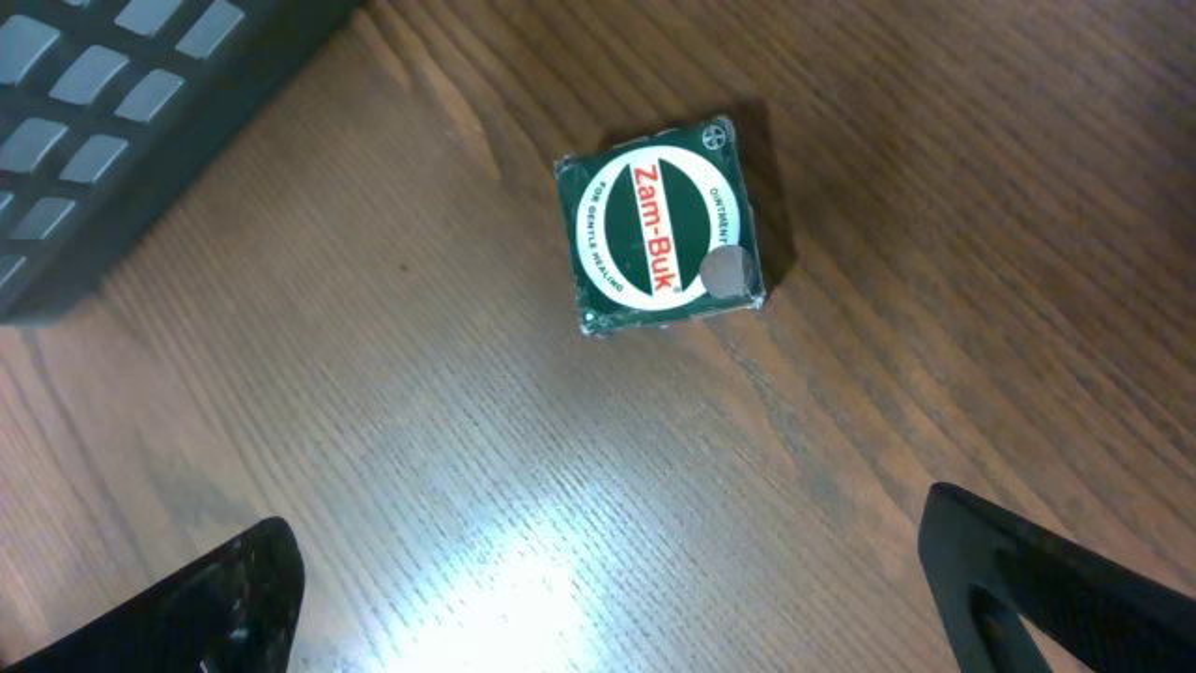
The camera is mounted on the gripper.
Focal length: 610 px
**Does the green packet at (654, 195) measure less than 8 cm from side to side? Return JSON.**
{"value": true}

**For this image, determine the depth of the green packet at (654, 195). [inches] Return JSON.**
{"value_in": 8.1}

